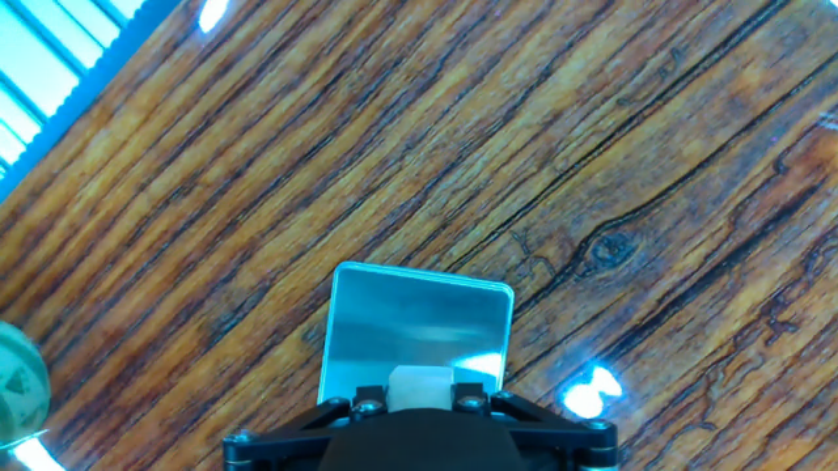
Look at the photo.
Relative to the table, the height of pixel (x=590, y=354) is 0.0 cm.
